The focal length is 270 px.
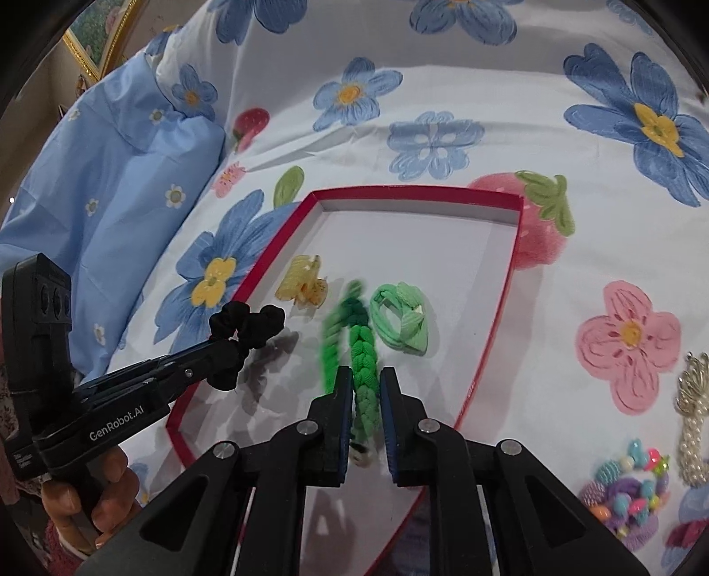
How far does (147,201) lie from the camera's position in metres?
0.38

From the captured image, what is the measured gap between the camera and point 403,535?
104 mm

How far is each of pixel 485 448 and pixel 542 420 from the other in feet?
0.23

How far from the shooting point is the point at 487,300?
0.16 m

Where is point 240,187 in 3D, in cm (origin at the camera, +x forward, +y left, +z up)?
(39.0, 19.8, 19.2)

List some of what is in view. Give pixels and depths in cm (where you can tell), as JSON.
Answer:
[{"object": "light blue pillow", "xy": [111, 213]}, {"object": "green braided bracelet", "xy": [361, 355]}, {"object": "colourful beaded scrunchie", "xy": [629, 492]}, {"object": "black scrunchie", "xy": [246, 330], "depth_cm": 17.1}, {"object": "pale green hair tie", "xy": [401, 319]}, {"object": "shallow red-rimmed box", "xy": [284, 231], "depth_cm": 25.8}]

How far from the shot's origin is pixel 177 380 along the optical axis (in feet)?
0.40

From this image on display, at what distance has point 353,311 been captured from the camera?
139 mm

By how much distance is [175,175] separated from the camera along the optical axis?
1.336 ft

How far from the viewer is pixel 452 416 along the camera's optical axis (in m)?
0.13

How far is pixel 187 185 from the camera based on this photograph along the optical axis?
432mm

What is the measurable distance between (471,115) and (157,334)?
1.622 ft

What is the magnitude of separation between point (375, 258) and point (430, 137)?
0.16 metres

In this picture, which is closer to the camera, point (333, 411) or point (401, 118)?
point (333, 411)

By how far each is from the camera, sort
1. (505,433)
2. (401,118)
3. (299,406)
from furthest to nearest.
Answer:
(401,118), (299,406), (505,433)

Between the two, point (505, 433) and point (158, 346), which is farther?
point (158, 346)

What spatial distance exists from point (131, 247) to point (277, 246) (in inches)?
15.14

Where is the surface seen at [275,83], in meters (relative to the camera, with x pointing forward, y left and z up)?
(0.335, 0.145, 0.377)
